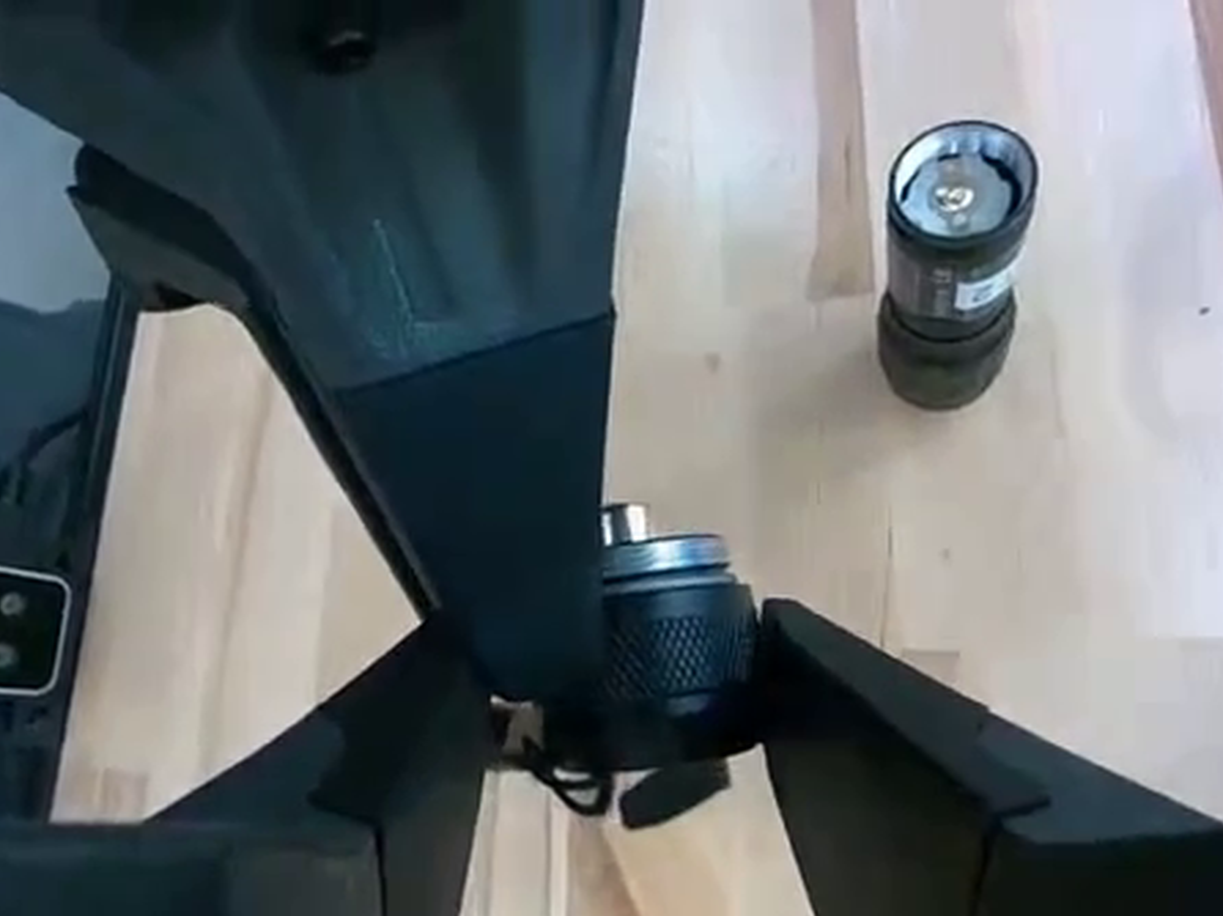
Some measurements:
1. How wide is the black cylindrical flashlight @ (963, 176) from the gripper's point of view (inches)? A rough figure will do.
1 inch.
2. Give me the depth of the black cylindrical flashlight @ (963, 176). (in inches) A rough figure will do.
7 inches.
